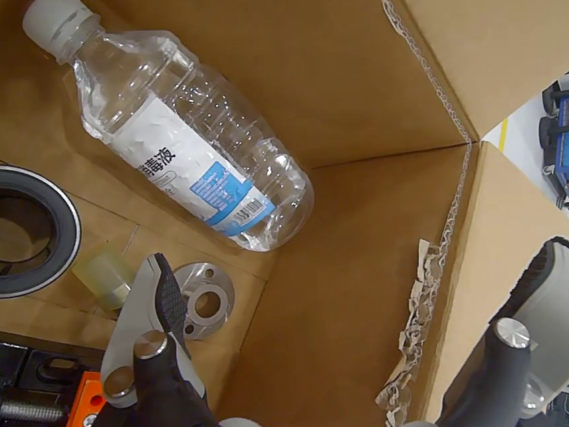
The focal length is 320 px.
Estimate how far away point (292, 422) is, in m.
0.201
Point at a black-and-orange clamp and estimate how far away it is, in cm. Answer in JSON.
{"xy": [26, 389], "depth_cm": 16.8}
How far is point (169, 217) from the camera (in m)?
0.233
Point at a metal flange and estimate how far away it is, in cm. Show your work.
Pixel: (203, 298)
Opposite edges: (202, 262), (213, 333)
Size in pixels = √((213 - 202)² + (333 - 262)²) = 72 px
Physical size ≈ 5.3 cm
Depth = focal length · physical size / size in pixels = 320 · 5.3 / 72 = 23.6 cm
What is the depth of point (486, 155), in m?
0.197
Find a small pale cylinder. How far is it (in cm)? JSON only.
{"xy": [106, 270], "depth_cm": 19.4}
